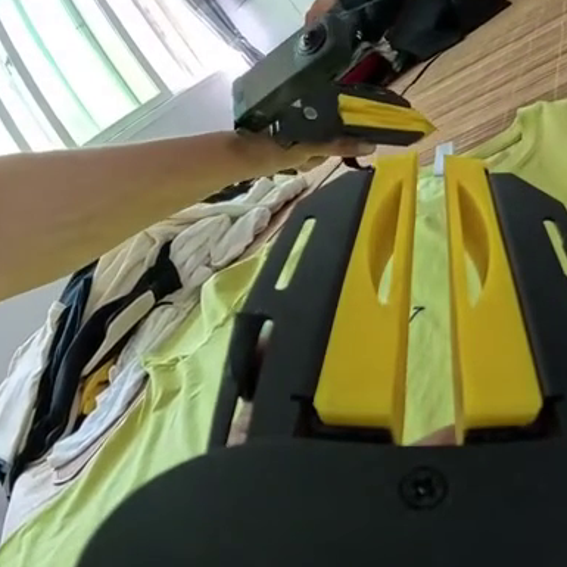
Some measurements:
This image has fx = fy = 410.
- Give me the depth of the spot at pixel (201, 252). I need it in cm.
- 90.1 centimeters.
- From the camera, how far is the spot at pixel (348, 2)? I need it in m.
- 1.508 meters.
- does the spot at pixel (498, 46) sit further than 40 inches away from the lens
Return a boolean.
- False
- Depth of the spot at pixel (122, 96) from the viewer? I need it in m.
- 2.387 meters.
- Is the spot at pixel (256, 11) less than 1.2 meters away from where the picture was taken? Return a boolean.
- False
